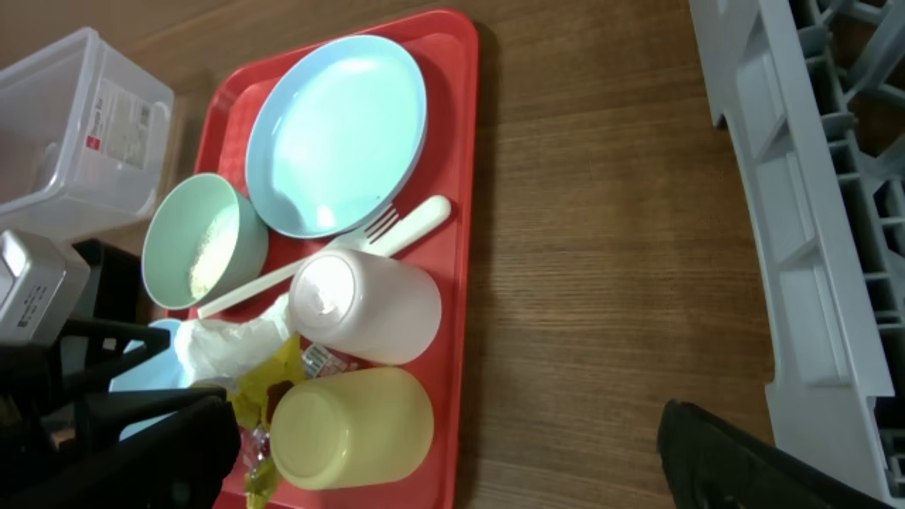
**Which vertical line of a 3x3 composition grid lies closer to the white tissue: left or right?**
left

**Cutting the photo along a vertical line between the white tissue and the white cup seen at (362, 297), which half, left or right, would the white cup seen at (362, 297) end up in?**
right

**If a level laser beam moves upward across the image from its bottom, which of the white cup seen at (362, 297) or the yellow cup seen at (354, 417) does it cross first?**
the yellow cup

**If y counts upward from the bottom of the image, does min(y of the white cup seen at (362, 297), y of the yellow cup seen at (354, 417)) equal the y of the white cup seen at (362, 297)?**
no

